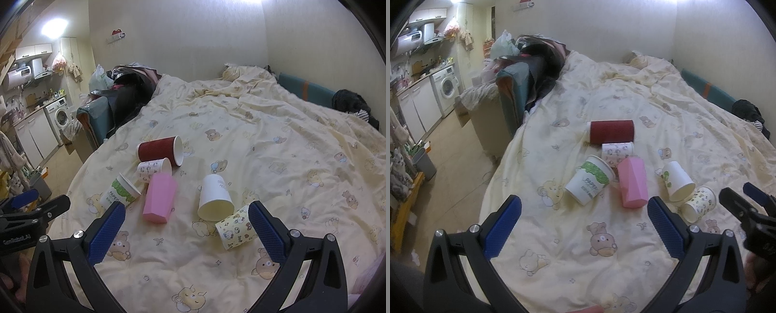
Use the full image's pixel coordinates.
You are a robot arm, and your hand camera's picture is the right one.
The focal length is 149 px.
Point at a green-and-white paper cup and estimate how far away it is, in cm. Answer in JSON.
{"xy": [590, 184], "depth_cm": 26.6}
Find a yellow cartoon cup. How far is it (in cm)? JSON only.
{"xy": [698, 203], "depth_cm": 23.5}
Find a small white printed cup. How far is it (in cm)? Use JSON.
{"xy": [616, 149], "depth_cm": 33.1}
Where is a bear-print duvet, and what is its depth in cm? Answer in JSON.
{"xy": [607, 242], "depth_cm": 23.2}
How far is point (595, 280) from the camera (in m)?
0.170
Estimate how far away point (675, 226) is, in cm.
6.6
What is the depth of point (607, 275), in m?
0.180
